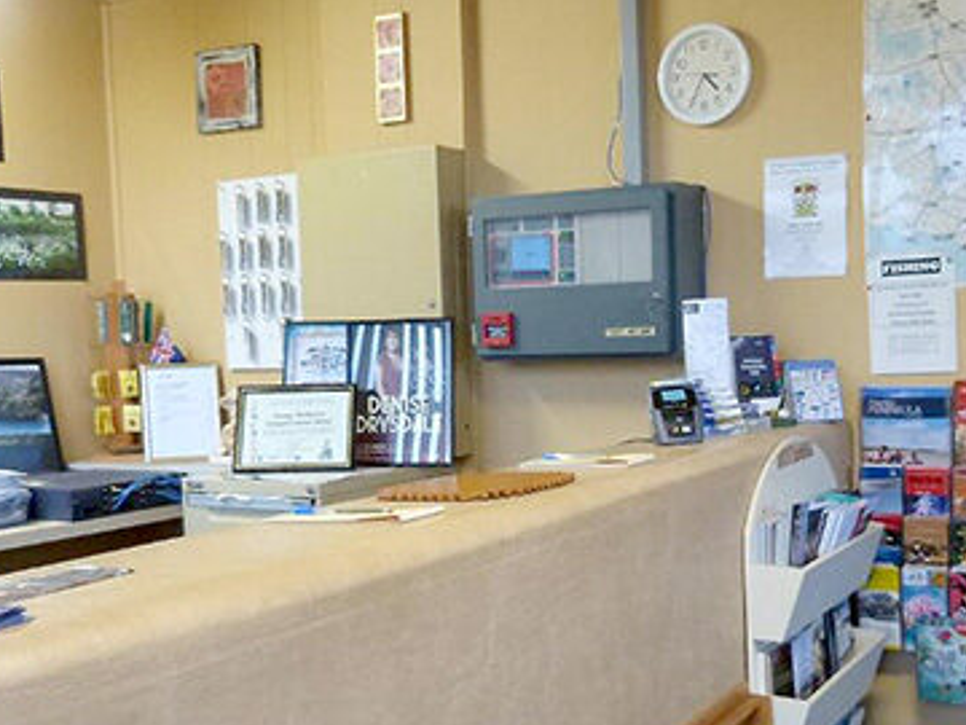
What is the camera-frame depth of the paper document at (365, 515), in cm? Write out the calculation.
Edges: (266, 519), (441, 513)
Actual size across the view ≈ 22.8 cm
Size in pixels = √((441 - 266)² + (519 - 513)²) = 175 px
Focal length ≈ 1240 px
Distance = focal length · actual size / size in pixels = 1240 · 22.8 / 175 = 161.6 cm
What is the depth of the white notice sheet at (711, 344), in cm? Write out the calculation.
Edges: (706, 297), (714, 403)
Actual size across the view ≈ 24.4 cm
Size in pixels = √((714 - 706)² + (403 - 297)²) = 106 px
Distance = focal length · actual size / size in pixels = 1240 · 24.4 / 106 = 285.4 cm
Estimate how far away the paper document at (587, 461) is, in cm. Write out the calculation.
Edges: (520, 463), (650, 461)
Actual size across the view ≈ 23.4 cm
Size in pixels = √((650 - 520)² + (463 - 461)²) = 130 px
Distance = focal length · actual size / size in pixels = 1240 · 23.4 / 130 = 223.2 cm
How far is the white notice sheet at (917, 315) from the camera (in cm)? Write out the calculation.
Edges: (912, 254), (912, 375)
Actual size across the view ≈ 28.8 cm
Size in pixels = 375 - 254 = 121 px
Distance = focal length · actual size / size in pixels = 1240 · 28.8 / 121 = 295.1 cm
